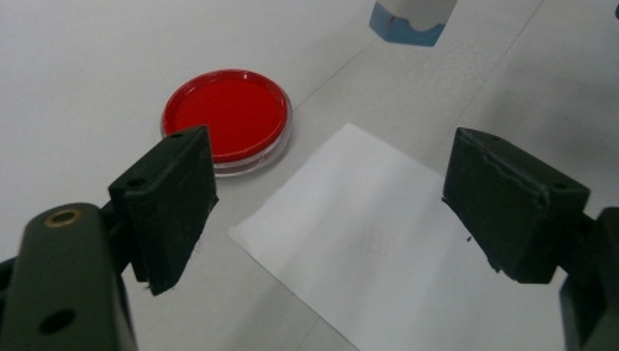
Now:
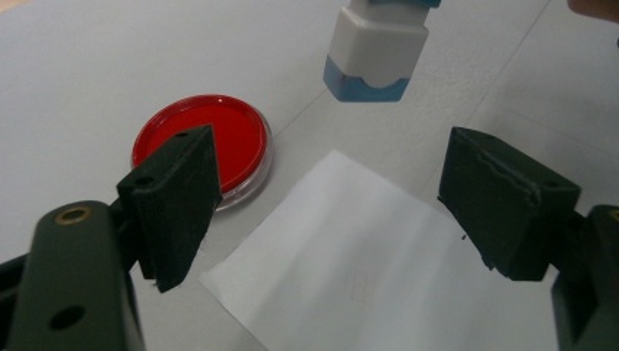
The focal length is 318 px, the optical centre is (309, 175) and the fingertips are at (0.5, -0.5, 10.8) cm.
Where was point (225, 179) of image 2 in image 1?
[248, 144]
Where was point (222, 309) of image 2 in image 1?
[251, 259]
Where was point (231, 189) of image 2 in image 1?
[255, 153]
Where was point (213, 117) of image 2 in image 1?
[238, 90]
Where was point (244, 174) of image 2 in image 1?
[268, 140]
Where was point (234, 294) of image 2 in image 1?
[261, 246]
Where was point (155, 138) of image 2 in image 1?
[183, 106]
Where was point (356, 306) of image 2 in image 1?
[373, 258]
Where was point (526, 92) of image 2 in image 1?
[524, 77]
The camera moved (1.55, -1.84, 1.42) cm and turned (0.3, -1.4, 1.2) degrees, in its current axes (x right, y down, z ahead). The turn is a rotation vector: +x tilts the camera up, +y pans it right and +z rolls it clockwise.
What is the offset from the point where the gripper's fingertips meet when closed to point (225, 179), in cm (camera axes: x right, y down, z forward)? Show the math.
In image 1: (248, 144)
Lens distortion: small
Corrected for the turn = (248, 144) rotated by (-0.3, 1.4, -1.2) degrees = (255, 147)
Parallax in y = 147 − 179 = -32 px
Pixels from centre = 147 − 175 = -28 px
Depth = (focal length × move down − pixels from centre × move ahead) / parallax = (318 × (-1.84) − (-28) × 1.42) / (-32) = (-585.12 − (-39.76)) / (-32) = -545.36 / (-32) = 17.0 cm
Right of the camera = (x − centre x) × depth / focal length = (225 − 309) × 17.0 / 318 = -4.5 cm
Down from the camera = (y − centre y) × depth / focal length = (179 − 175) × 17.0 / 318 = 0.2 cm
Offset = (right, down, depth) − fingertips = (-4.5, 0.2, 17.0) − (0.5, -0.5, 10.8) = (-5.0, 0.7, 6.2) cm
Between the fingers? no
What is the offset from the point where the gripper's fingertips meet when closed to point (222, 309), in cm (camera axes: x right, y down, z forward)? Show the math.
In image 1: (251, 259)
Lens distortion: small
Corrected for the turn = (251, 259) rotated by (-0.3, 1.4, -1.2) degrees = (261, 262)
Parallax in y = 262 − 309 = -47 px
Pixels from centre = 262 − 175 = 87 px
Depth = (focal length × move down − pixels from centre × move ahead) / parallax = (318 × (-1.84) − 87 × 1.42) / (-47) = (-585.12 − 123.54) / (-47) = -708.66 / (-47) = 15.1 cm
Right of the camera = (x − centre x) × depth / focal length = (222 − 309) × 15.1 / 318 = -4.1 cm
Down from the camera = (y − centre y) × depth / focal length = (309 − 175) × 15.1 / 318 = 6.4 cm
Offset = (right, down, depth) − fingertips = (-4.1, 6.4, 15.1) − (0.5, -0.5, 10.8) = (-4.6, 6.9, 4.3) cm
Between the fingers? no
